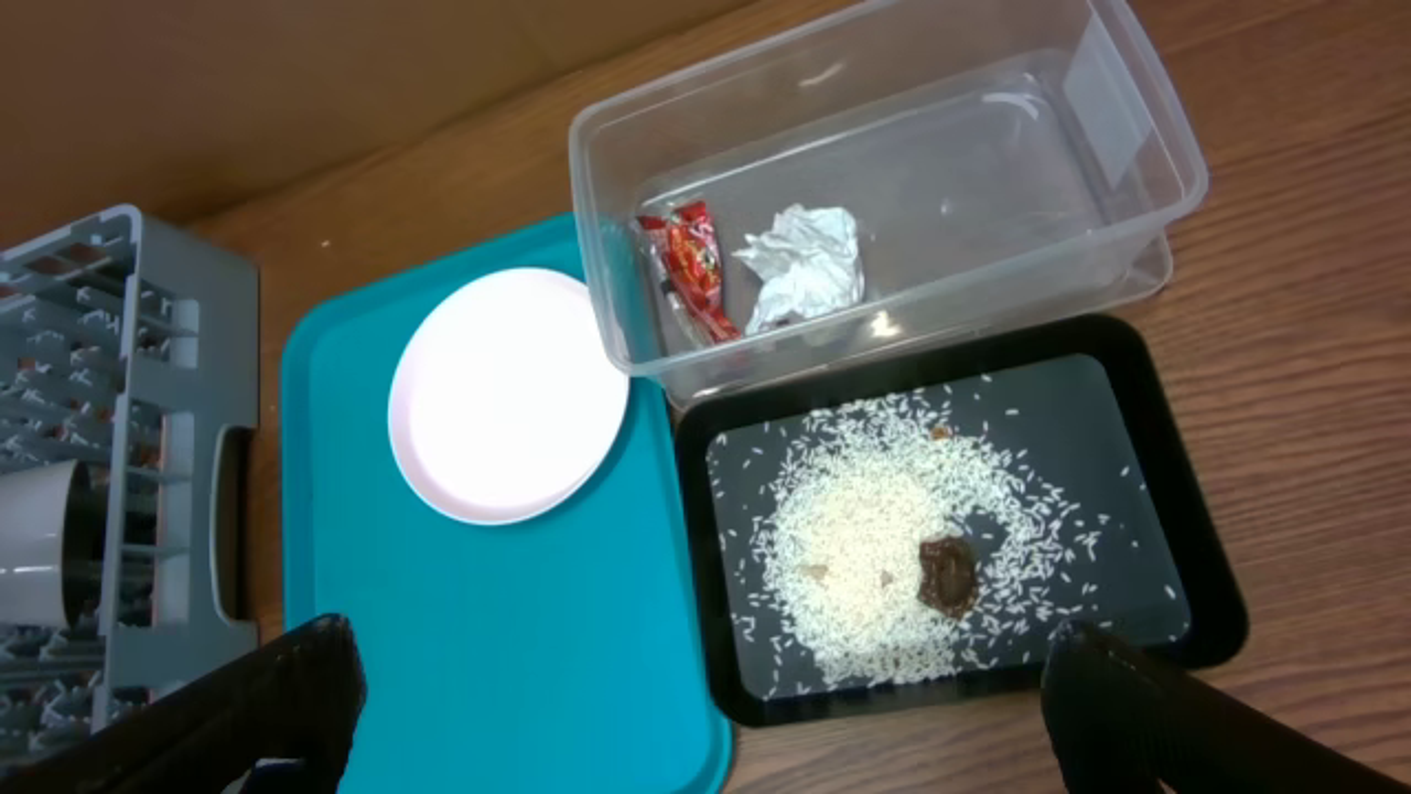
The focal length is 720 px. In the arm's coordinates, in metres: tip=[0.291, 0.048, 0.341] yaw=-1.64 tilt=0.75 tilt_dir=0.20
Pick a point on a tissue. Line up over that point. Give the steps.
Tissue: pixel (801, 254)
Going straight down, the gripper lands at: (845, 616)
Error right in the image ≈ -0.013 m
Error up in the image ≈ 0.211 m
Image right, in the arm's axes = (cos(yaw), sin(yaw)) = (cos(-1.64), sin(-1.64)) = (-0.069, -0.998)
Image up, in the arm's axes = (-sin(yaw), cos(yaw)) = (0.998, -0.069)
Move = error right × image right + error up × image up = -0.013 × (-0.069, -0.998) + 0.211 × (0.998, -0.069) = (0.211, -0.002) m
Goal = tip + move = (0.291, 0.048) + (0.211, -0.002) = (0.502, 0.046) m
Distance to move = √(0.211² + (-0.002)²) = 0.211 m
Lined up already (within 0.02 m)? 0.211 ≥ 0.02, so no
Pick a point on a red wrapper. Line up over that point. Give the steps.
Red wrapper: pixel (677, 232)
Going straight down, the gripper lands at: (845, 616)
Error right in the image ≈ -0.100 m
Error up in the image ≈ 0.255 m
Image right, in the arm's axes = (cos(yaw), sin(yaw)) = (cos(-1.64), sin(-1.64)) = (-0.069, -0.998)
Image up, in the arm's axes = (-sin(yaw), cos(yaw)) = (0.998, -0.069)
Move = error right × image right + error up × image up = -0.100 × (-0.069, -0.998) + 0.255 × (0.998, -0.069) = (0.261, 0.082) m
Goal = tip + move = (0.291, 0.048) + (0.261, 0.082) = (0.552, 0.130) m
Distance to move = √(0.261² + 0.082²) = 0.274 m
Lined up already (within 0.02 m)? 0.274 ≥ 0.02, so no
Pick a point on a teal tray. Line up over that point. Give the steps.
Teal tray: pixel (525, 618)
Going straight down, the gripper lands at: (845, 616)
Error right in the image ≈ -0.207 m
Error up in the image ≈ -0.003 m
Image right, in the arm's axes = (cos(yaw), sin(yaw)) = (cos(-1.64), sin(-1.64)) = (-0.069, -0.998)
Image up, in the arm's axes = (-sin(yaw), cos(yaw)) = (0.998, -0.069)
Move = error right × image right + error up × image up = -0.207 × (-0.069, -0.998) + (-0.003) × (0.998, -0.069) = (0.011, 0.207) m
Goal = tip + move = (0.291, 0.048) + (0.011, 0.207) = (0.302, 0.255) m
Distance to move = √(0.011² + 0.207²) = 0.207 m
Lined up already (within 0.02 m)? 0.207 ≥ 0.02, so no
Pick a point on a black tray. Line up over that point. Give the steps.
Black tray: pixel (1070, 406)
Going straight down, the gripper lands at: (845, 616)
Error right in the image ≈ 0.136 m
Error up in the image ≈ 0.118 m
Image right, in the arm's axes = (cos(yaw), sin(yaw)) = (cos(-1.64), sin(-1.64)) = (-0.069, -0.998)
Image up, in the arm's axes = (-sin(yaw), cos(yaw)) = (0.998, -0.069)
Move = error right × image right + error up × image up = 0.136 × (-0.069, -0.998) + 0.118 × (0.998, -0.069) = (0.108, -0.144) m
Goal = tip + move = (0.291, 0.048) + (0.108, -0.144) = (0.399, -0.096) m
Distance to move = √(0.108² + (-0.144)²) = 0.180 m
Lined up already (within 0.02 m)? 0.180 ≥ 0.02, so no
